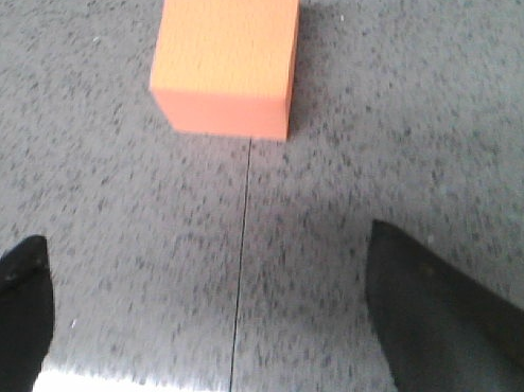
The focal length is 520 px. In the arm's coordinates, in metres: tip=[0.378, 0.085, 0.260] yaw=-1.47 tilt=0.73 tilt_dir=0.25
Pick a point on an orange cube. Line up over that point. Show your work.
Orange cube: at (228, 51)
Spot straight below the gripper: (253, 299)
Offset right in the picture ≈ -0.001 m
Offset up in the picture ≈ 0.099 m
Picture right, in the arm's axes = (cos(yaw), sin(yaw)) = (cos(-1.47), sin(-1.47)) = (0.101, -0.995)
Picture up, in the arm's axes = (-sin(yaw), cos(yaw)) = (0.995, 0.101)
Move = offset right · picture right + offset up · picture up = -0.001 · (0.101, -0.995) + 0.099 · (0.995, 0.101) = (0.098, 0.011) m
Target = tip + move = (0.378, 0.085) + (0.098, 0.011) = (0.476, 0.096) m
Distance to move = √(0.098² + 0.011²) = 0.099 m
Already lined up (within 0.02 m)? 0.099 ≥ 0.02, so no
